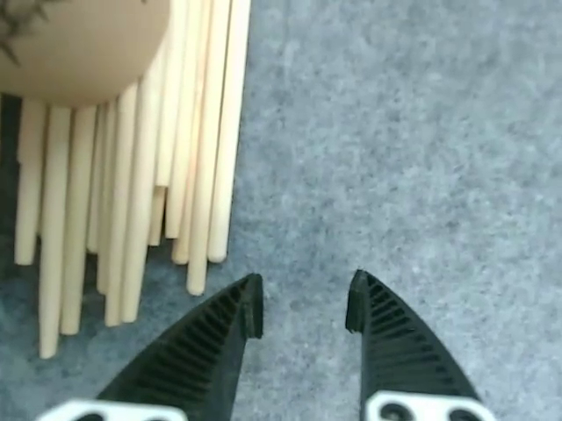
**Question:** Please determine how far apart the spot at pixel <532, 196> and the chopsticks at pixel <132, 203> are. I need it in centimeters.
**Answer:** 12.7 cm

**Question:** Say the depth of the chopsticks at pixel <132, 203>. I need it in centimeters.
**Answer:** 11.3 cm

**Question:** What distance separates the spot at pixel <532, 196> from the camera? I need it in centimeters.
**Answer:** 13.2 cm

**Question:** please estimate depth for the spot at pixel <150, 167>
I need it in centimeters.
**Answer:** 11.2 cm

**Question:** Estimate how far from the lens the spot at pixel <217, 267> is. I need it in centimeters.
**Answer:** 12.5 cm

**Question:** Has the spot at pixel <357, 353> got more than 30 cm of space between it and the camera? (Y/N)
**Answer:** N

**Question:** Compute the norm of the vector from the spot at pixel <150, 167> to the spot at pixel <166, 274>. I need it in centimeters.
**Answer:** 3.5 cm

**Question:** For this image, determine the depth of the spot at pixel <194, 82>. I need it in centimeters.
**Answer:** 11.5 cm

